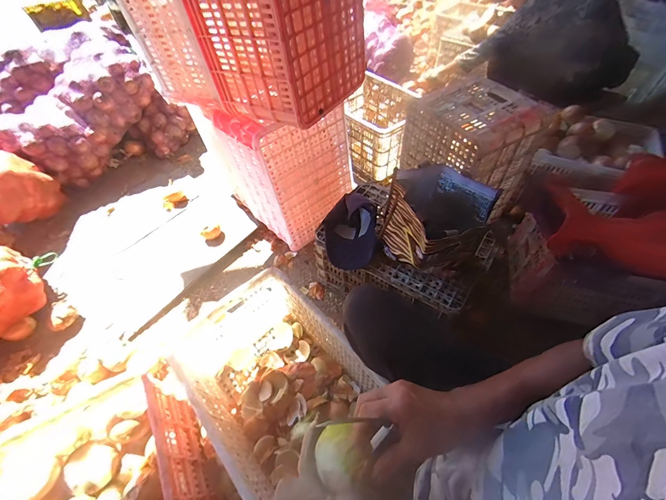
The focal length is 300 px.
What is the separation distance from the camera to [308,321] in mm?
895

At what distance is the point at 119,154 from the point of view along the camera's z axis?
1511 millimetres

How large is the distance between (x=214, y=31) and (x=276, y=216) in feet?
1.785

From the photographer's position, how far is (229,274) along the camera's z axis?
46.06 inches

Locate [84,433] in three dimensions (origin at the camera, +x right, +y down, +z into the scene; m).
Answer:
(-0.578, 0.428, 0.701)

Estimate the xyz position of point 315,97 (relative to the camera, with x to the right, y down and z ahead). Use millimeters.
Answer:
(-44, -375, 739)

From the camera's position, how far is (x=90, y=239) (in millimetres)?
1257

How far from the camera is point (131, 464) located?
0.717 metres

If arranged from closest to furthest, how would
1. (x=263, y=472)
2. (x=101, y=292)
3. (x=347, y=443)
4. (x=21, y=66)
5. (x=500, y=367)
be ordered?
(x=347, y=443)
(x=500, y=367)
(x=263, y=472)
(x=101, y=292)
(x=21, y=66)

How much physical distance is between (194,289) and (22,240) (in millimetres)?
764

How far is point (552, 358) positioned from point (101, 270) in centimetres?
142.0

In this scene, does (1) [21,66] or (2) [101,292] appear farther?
(1) [21,66]

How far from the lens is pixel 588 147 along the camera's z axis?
3.056 feet

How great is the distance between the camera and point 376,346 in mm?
579

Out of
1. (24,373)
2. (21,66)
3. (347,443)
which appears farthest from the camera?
(21,66)

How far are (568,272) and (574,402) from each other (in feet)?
1.877

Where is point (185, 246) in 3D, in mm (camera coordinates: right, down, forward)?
(-597, -14, 1218)

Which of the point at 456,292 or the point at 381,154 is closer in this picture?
the point at 456,292

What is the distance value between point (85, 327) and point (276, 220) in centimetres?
74.9

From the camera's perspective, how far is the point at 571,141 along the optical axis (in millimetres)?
914

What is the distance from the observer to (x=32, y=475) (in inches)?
24.49

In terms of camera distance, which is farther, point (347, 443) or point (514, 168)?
point (514, 168)

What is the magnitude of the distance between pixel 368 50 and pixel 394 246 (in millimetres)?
1167
